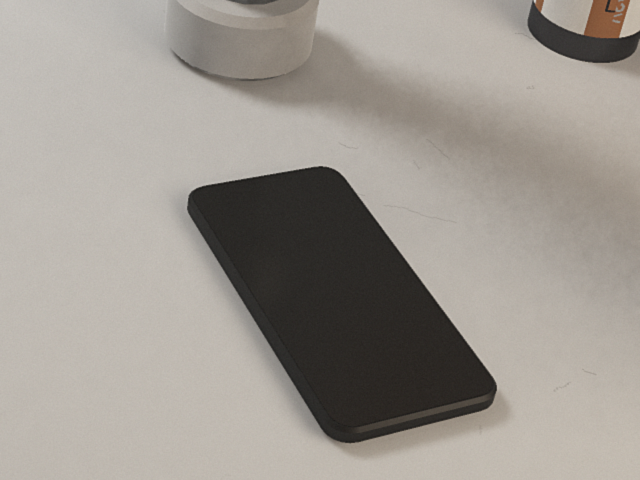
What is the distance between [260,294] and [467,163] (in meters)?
0.148

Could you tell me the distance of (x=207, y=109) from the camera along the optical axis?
73.2cm

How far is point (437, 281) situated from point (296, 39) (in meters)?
0.154

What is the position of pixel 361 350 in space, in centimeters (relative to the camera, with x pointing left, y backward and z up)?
(-1.6, -60.8, -4.2)

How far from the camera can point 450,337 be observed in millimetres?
621

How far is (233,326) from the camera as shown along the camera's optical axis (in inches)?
24.45

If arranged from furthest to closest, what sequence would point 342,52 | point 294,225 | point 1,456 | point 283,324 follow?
1. point 342,52
2. point 294,225
3. point 283,324
4. point 1,456

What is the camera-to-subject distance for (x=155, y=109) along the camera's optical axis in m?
0.727

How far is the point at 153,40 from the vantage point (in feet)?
2.530

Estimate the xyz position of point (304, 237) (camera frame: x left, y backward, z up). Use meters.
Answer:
(0.006, -0.657, 0.001)

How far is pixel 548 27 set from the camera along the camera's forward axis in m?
0.812

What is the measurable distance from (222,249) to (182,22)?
14.7 centimetres

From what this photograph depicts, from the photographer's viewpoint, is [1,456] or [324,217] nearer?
[1,456]

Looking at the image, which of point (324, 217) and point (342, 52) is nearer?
point (324, 217)

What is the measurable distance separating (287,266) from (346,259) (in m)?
0.025

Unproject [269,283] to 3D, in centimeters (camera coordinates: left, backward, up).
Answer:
(2.0, -63.1, -1.7)

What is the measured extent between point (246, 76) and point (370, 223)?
0.119m

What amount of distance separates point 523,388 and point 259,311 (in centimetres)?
10.6

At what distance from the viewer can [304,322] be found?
24.26 inches

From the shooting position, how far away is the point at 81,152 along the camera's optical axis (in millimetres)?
694

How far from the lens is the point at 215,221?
2.154 feet

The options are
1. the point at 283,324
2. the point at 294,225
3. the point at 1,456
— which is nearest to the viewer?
the point at 1,456
